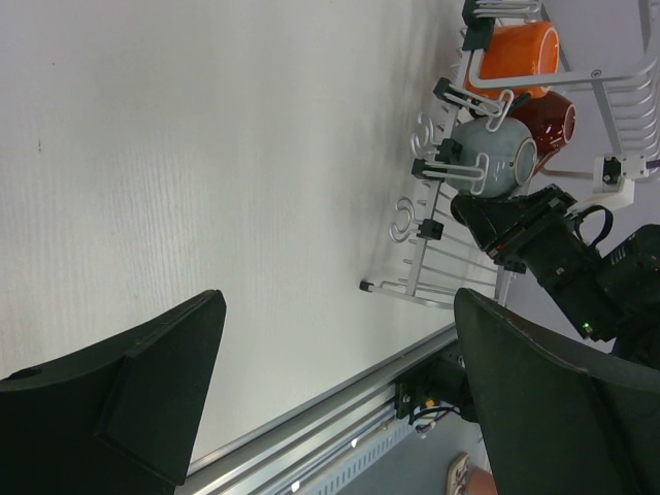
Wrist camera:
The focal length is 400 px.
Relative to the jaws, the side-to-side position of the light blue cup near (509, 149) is 7.4 inches right.
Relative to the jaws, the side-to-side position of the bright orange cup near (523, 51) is 8.2 inches right.
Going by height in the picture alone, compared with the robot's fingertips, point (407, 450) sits lower.
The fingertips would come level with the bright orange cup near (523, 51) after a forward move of 15.1 inches.
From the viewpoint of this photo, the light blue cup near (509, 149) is 17.2 inches away.
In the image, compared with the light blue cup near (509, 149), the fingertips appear lower.
